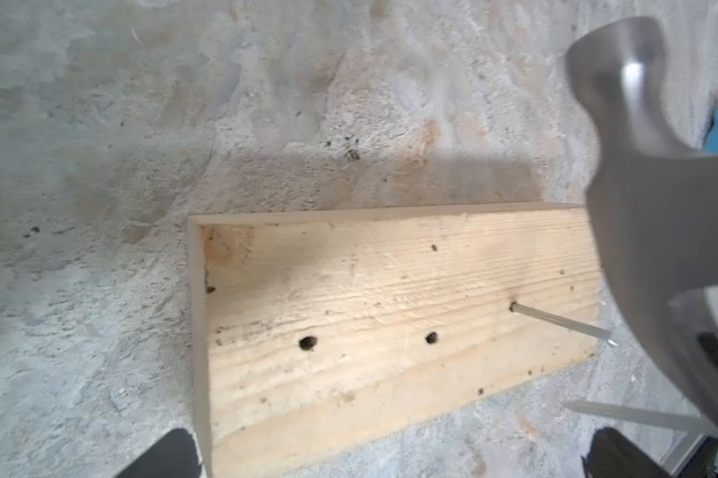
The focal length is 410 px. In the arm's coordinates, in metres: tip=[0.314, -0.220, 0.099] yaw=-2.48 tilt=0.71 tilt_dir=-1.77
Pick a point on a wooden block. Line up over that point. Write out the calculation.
Wooden block: at (364, 319)
Going straight down, the gripper lands at: (316, 371)
Gap right in the picture ~ 0.017 m
Gap up in the picture ~ 0.014 m
Picture right, in the arm's axes = (cos(yaw), sin(yaw)) = (cos(-2.48), sin(-2.48)) = (-0.789, -0.614)
Picture up, in the arm's axes = (-sin(yaw), cos(yaw)) = (0.614, -0.789)
Move = gap right * picture right + gap up * picture up = 0.017 * (-0.789, -0.614) + 0.014 * (0.614, -0.789) = (-0.005, -0.021) m
Goal = tip + move = (0.314, -0.220) + (-0.005, -0.021) = (0.309, -0.241) m
Distance to move = sqrt((-0.005)**2 + (-0.021)**2) = 0.022 m
Lined up already (within 0.02 m)? 0.022 >= 0.02, so no
